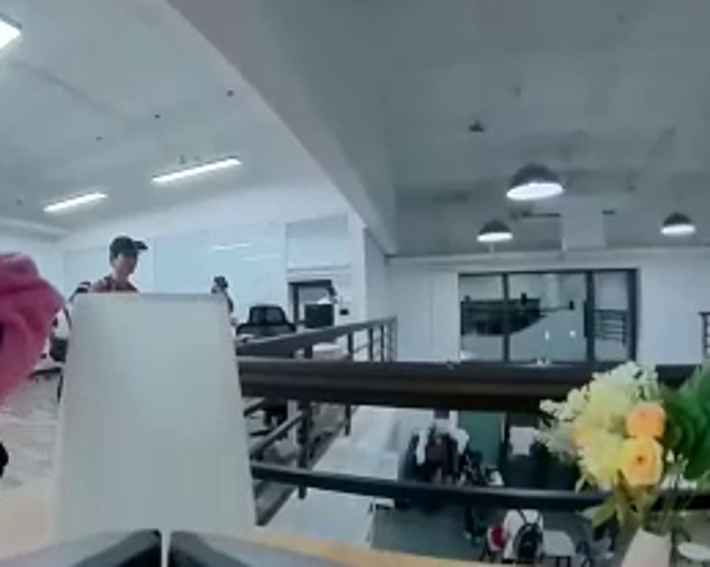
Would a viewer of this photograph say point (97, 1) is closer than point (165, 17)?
Yes

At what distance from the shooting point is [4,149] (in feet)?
12.526

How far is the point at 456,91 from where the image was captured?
4291 mm

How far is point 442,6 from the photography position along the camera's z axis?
3129 mm

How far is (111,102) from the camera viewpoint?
12.375ft

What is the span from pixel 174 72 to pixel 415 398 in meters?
4.046

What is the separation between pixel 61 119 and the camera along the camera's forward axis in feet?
12.292

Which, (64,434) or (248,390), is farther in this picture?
(248,390)

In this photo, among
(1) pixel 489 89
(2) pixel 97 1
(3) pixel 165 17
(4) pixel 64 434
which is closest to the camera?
(4) pixel 64 434

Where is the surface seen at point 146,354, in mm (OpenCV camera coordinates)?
(-129, 46, 237)

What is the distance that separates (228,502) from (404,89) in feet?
14.763

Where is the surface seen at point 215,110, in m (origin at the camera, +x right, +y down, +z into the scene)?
(-1.496, -2.063, 4.526)

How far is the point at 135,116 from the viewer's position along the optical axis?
4201 millimetres

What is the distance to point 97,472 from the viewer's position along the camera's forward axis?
21.1 cm

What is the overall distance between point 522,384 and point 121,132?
5214mm

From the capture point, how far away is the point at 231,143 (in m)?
5.161

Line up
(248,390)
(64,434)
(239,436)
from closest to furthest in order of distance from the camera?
(64,434), (239,436), (248,390)

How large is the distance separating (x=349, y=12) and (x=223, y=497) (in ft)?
11.783

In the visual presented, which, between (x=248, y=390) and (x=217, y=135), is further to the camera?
(x=217, y=135)

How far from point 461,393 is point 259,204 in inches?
193.07

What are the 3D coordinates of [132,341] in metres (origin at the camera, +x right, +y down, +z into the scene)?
(-0.137, 0.036, 0.234)

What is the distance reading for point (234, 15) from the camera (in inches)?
51.09

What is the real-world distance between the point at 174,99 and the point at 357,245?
8.753 ft
